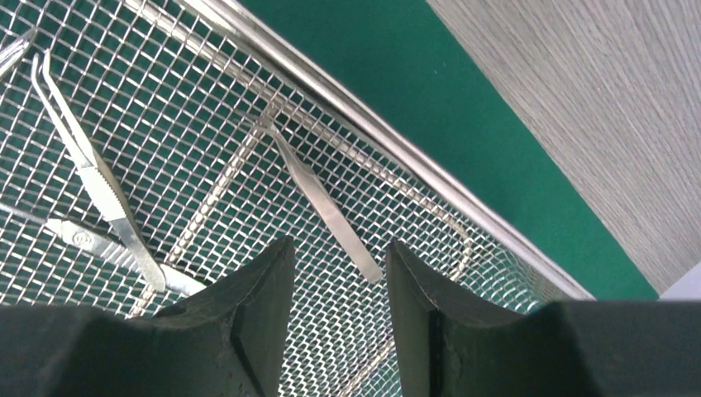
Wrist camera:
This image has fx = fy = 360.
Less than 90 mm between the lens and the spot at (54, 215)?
no
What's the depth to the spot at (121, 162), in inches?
Somewhere near 5.3 in.
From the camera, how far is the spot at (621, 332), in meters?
0.033 m or so.
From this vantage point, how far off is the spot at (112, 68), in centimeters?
Approximately 11.9 cm.
